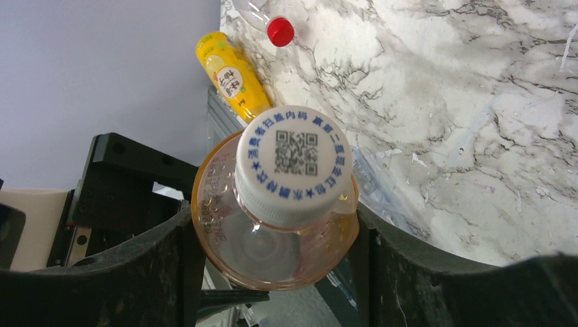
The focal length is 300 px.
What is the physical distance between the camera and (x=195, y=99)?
702 mm

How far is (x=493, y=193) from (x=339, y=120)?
18.0cm

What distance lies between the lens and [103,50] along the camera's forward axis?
0.543 meters

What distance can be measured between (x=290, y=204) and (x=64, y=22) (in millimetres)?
614

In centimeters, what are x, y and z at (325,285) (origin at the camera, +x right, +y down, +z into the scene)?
(5.4, 18.8, 46.3)

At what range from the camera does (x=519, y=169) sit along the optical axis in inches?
8.41

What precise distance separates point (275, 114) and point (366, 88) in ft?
0.826

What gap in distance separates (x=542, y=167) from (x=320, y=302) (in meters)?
0.383

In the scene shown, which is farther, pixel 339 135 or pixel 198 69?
pixel 198 69

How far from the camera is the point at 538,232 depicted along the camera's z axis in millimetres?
212

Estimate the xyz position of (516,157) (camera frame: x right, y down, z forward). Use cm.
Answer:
(16.5, -0.6, 21.3)

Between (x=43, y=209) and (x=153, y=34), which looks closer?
(x=43, y=209)

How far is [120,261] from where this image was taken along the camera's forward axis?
7.1 cm

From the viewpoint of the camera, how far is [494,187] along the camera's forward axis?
0.755 feet

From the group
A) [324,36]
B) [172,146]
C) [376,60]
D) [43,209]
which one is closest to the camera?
[43,209]

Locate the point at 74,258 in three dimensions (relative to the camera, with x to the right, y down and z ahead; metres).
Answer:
(-0.131, 0.056, 0.177)

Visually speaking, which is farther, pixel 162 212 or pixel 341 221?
pixel 162 212

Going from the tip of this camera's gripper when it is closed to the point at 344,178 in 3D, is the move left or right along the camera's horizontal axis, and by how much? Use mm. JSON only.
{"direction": "right", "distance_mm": 22}

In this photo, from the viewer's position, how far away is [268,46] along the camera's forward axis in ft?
1.494

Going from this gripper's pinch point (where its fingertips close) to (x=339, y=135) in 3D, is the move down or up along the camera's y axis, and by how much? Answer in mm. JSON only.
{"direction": "up", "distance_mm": 27}

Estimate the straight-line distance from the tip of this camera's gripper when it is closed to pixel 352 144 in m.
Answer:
0.221

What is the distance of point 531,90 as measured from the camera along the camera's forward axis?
0.198 metres

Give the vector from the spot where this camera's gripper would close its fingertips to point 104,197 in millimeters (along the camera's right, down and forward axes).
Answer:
(-116, 2, 43)

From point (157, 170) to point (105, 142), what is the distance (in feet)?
0.118

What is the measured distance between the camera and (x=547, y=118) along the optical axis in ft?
0.637

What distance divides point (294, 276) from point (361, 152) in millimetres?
256

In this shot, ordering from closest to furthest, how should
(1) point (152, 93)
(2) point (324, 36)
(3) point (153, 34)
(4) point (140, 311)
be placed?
(4) point (140, 311) < (2) point (324, 36) < (3) point (153, 34) < (1) point (152, 93)
